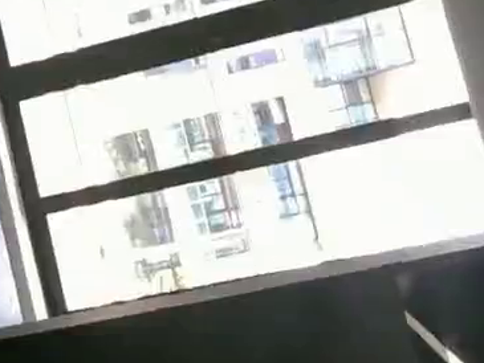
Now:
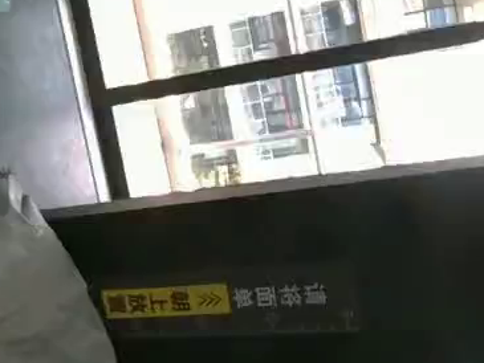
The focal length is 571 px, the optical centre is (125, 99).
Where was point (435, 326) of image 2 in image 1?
out of view
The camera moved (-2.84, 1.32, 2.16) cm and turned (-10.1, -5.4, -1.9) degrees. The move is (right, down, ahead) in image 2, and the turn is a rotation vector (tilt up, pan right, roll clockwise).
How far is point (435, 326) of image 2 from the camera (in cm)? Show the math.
In image 1: out of view, so can't triangulate
Depth by eye: about 34.1 cm
